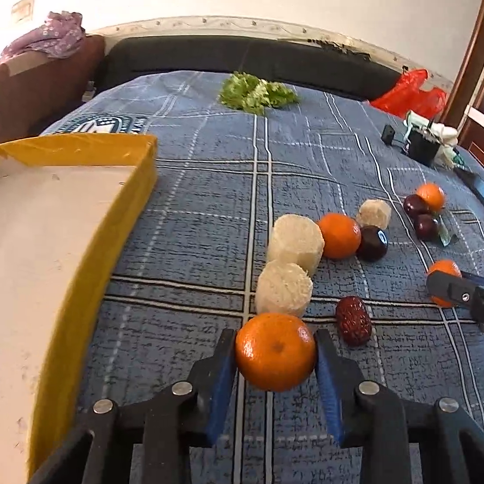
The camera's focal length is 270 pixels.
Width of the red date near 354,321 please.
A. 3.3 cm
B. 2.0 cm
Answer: B
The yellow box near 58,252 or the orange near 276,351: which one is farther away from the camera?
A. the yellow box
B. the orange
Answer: A
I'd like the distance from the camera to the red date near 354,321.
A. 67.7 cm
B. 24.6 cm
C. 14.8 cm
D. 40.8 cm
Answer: C
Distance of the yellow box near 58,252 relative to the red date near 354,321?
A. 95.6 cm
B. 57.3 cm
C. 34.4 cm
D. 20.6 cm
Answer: D
